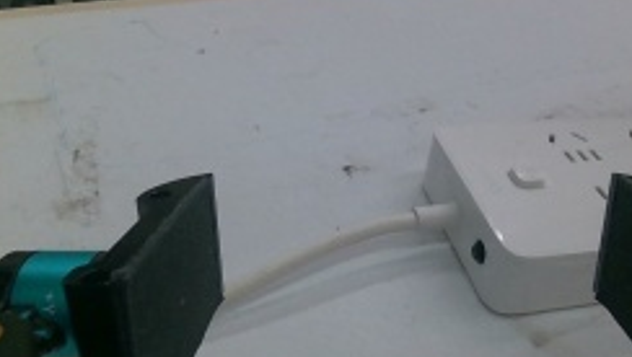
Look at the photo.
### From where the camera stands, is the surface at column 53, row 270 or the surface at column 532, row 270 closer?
The surface at column 53, row 270 is nearer the lens.

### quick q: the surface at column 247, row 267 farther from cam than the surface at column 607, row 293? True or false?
true

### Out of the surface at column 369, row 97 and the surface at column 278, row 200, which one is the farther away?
The surface at column 369, row 97, by depth.

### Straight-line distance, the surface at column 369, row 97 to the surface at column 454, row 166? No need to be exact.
They're about 120 mm apart.

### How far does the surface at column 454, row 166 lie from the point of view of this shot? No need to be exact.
Looks like 223 mm.

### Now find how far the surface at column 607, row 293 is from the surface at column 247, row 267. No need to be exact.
I get 139 mm.

